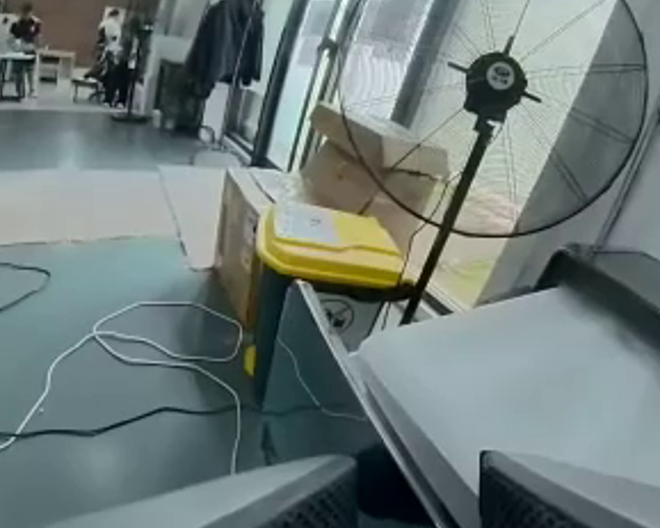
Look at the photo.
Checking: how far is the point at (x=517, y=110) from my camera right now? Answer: ~0.87 m
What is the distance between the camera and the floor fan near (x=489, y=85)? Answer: ~0.75 m
